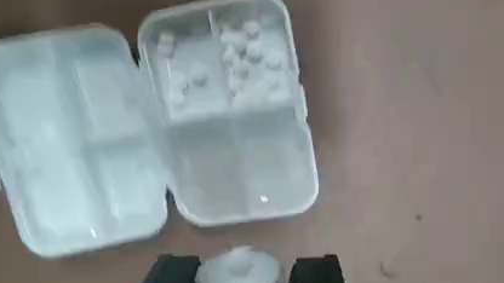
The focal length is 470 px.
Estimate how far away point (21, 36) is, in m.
0.240
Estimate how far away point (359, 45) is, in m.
0.242
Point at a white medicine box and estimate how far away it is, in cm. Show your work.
Location: (95, 132)
Edges: (111, 30), (150, 236)
Apparent span = √((150 - 111)² + (236 - 30)²) = 210 px
True span ≈ 10.7 cm
Distance from the camera = focal length · true span / apparent span = 470 · 10.7 / 210 = 23.9 cm
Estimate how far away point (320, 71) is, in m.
0.244
